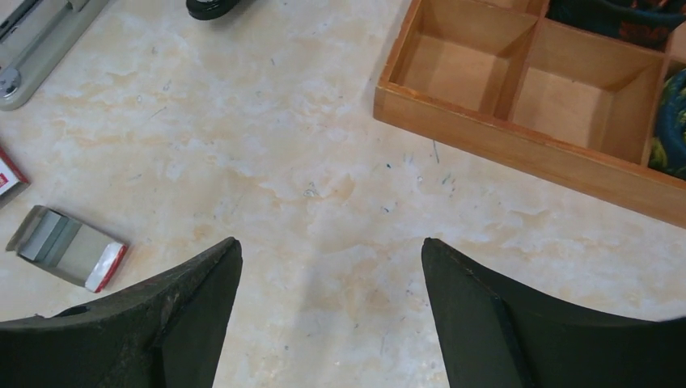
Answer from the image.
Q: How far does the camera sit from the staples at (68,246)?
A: Roughly 26 centimetres from the viewpoint.
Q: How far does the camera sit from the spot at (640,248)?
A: Roughly 25 centimetres from the viewpoint.
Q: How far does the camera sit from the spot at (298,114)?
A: Roughly 28 centimetres from the viewpoint.
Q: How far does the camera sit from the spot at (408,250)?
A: Roughly 25 centimetres from the viewpoint.
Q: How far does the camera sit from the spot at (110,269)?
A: Roughly 25 centimetres from the viewpoint.
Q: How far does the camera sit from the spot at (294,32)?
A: Roughly 30 centimetres from the viewpoint.
